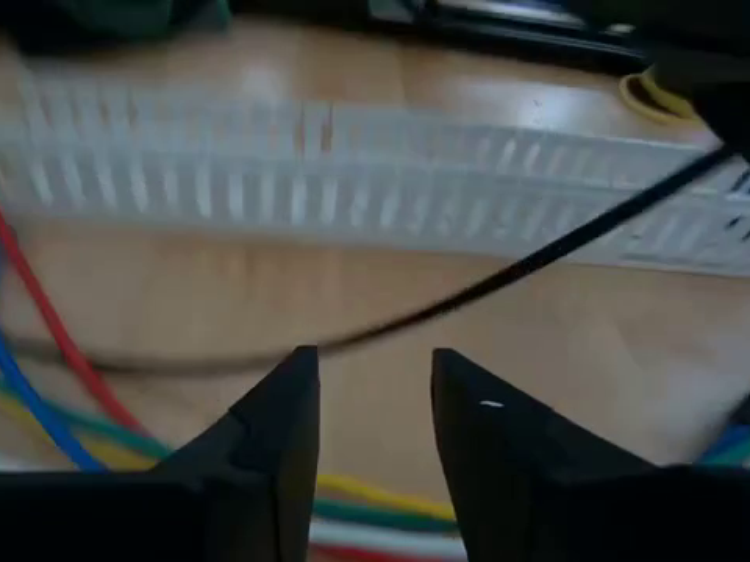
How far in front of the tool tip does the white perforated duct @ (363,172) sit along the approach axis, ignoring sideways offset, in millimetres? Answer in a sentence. The approach-axis offset between the TCP and the white perforated duct @ (363,172) is 130 millimetres.
